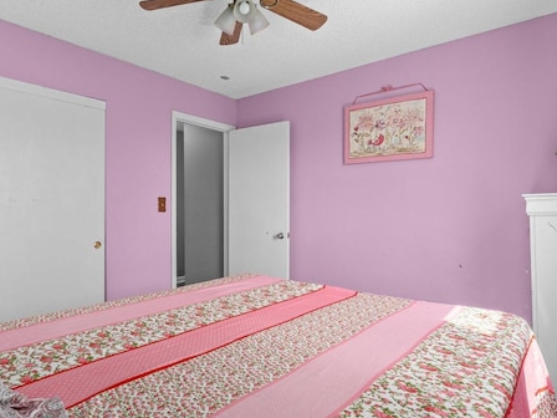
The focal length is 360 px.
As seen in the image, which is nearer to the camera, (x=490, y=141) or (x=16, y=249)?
(x=16, y=249)

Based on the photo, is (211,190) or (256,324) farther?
(211,190)

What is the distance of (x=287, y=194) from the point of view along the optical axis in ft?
11.6

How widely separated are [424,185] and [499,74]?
889 millimetres

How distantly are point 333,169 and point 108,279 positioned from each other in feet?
7.19

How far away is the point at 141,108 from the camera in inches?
120

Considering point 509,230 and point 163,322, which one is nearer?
point 163,322

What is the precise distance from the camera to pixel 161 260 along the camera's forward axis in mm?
3213

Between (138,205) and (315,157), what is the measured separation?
5.60 feet

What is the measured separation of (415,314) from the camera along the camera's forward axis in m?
1.71

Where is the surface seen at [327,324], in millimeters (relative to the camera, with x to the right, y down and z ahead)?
(199, 487, 1532)

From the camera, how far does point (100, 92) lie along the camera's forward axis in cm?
275

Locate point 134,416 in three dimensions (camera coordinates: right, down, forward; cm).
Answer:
(-34, 49, 81)

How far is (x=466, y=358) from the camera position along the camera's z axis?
4.05ft

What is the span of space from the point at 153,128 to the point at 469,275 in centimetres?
283

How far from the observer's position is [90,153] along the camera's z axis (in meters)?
2.67

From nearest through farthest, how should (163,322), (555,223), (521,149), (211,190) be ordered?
(163,322), (555,223), (521,149), (211,190)

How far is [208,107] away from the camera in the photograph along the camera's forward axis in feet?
12.2

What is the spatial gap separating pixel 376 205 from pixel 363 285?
700mm

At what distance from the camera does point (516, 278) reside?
2.59 m

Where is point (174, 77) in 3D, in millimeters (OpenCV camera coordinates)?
(-1001, -1249, 3321)

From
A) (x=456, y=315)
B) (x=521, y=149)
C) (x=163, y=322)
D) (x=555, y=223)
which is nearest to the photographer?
(x=163, y=322)

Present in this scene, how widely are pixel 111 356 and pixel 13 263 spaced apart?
169 centimetres
